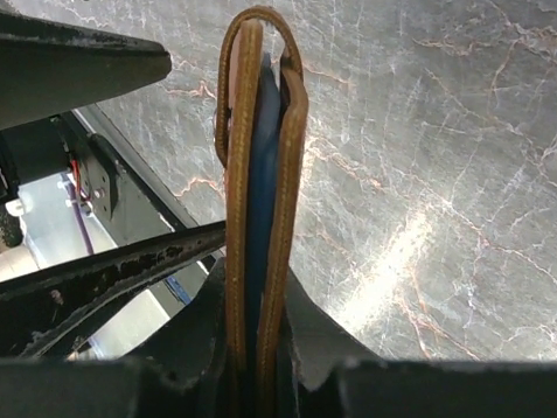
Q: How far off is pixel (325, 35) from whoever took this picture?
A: 0.212 m.
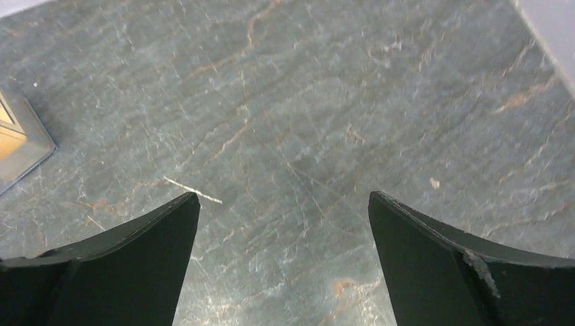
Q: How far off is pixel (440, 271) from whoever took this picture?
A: 0.082 m.
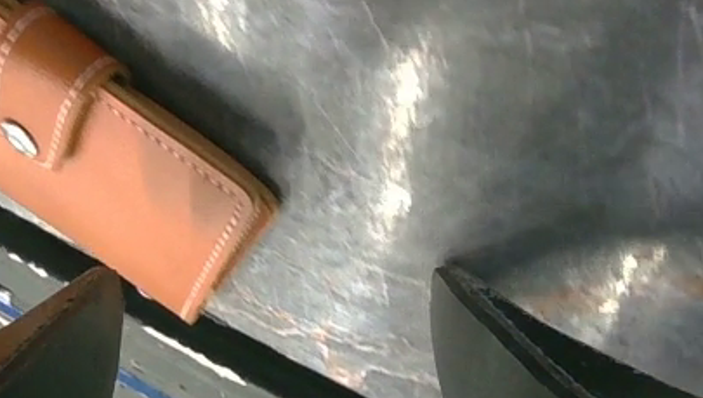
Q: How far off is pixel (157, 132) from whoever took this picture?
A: 0.144 m.
